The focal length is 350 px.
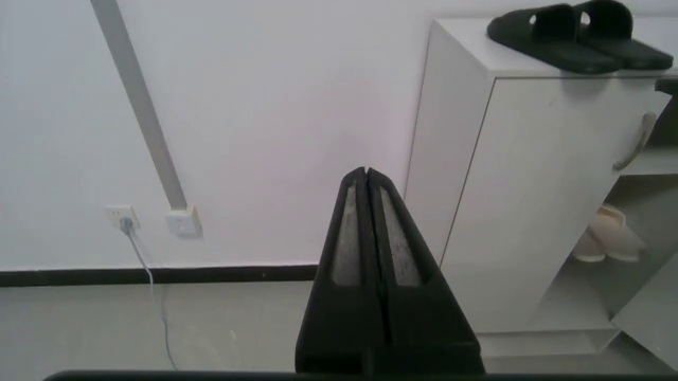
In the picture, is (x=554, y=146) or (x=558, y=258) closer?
(x=554, y=146)

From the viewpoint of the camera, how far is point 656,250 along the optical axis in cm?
50.3

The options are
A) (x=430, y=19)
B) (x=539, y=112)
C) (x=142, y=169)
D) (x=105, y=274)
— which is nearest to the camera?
(x=539, y=112)

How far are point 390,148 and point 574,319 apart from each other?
464mm

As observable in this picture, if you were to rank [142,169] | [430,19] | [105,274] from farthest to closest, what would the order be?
1. [105,274]
2. [142,169]
3. [430,19]

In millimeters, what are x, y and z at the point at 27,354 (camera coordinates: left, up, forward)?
(576, -298, 636)

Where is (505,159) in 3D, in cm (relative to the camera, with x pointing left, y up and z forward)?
(-17.7, 3.7, 35.4)

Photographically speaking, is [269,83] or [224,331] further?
[224,331]

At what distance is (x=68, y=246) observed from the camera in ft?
2.160

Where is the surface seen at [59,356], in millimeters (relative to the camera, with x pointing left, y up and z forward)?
(514, -302, 634)

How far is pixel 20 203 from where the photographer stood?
593mm

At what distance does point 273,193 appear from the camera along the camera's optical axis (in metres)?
0.608

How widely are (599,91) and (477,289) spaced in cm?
30.9

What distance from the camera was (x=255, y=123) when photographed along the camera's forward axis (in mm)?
527

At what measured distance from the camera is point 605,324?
1.972ft

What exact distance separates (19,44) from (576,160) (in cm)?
69.4

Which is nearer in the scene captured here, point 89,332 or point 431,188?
point 431,188

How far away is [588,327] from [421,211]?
0.402 m

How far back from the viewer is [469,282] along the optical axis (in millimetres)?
494

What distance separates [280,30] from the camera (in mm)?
453

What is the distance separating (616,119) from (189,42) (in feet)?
1.659

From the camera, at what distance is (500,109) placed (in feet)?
1.037

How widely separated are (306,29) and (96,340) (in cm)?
68.3
